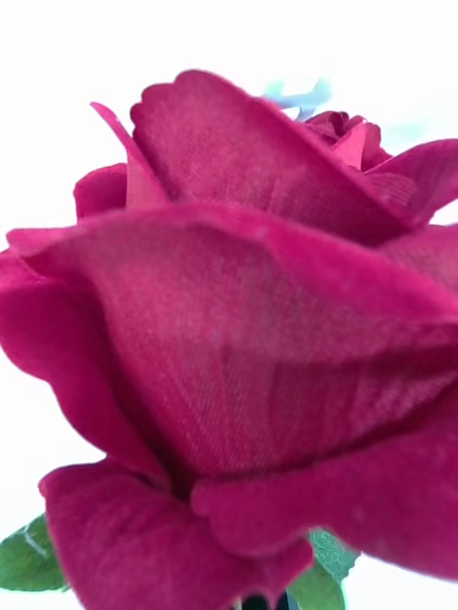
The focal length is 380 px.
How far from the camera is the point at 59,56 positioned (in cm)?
21.4

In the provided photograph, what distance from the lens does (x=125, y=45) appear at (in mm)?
218

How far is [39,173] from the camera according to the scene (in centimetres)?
21.8

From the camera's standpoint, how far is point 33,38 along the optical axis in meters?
0.212

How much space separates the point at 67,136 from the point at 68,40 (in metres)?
0.055

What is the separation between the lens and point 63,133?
0.218 meters

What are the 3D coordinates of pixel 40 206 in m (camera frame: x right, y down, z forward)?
(-0.108, -0.059, 0.219)

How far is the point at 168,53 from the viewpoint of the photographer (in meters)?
0.219

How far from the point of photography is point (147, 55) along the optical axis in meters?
0.218

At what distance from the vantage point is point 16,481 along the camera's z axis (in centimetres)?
22.8

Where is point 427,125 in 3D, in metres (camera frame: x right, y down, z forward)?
(0.129, -0.115, 0.234)

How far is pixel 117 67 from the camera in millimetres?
219

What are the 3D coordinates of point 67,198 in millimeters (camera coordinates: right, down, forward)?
(-92, -63, 219)
